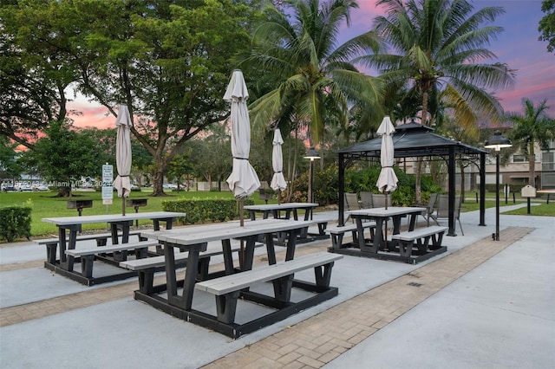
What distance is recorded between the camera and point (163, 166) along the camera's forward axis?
96.7ft

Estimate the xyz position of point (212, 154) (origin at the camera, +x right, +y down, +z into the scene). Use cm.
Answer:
(-829, -384, 4647)

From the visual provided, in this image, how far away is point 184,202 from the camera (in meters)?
12.1

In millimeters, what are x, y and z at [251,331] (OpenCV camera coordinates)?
(-256, 1421, 3500)

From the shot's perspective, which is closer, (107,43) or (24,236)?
(24,236)

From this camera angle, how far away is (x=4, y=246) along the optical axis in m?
8.23

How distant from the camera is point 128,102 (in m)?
27.1

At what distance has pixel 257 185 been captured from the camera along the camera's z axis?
466cm

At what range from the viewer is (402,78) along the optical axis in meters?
15.8

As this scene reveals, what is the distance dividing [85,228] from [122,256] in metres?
5.50

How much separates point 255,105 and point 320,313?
12.6 m

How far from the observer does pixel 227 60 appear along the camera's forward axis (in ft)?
69.1

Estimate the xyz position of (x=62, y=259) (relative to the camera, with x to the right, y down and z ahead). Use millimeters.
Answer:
(-3545, 1234, 5957)

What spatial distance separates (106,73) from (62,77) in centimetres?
269

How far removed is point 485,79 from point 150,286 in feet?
47.7

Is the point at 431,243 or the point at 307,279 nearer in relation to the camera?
the point at 307,279

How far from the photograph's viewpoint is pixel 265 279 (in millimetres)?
3637

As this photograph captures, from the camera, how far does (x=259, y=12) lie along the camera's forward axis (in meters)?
22.4

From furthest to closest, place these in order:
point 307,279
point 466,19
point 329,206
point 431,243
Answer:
point 329,206
point 466,19
point 431,243
point 307,279

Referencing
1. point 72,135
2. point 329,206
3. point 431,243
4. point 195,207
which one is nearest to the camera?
point 431,243

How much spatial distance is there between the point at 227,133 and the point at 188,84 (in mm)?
19508

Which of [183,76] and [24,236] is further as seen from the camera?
[183,76]

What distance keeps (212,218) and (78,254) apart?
296 inches
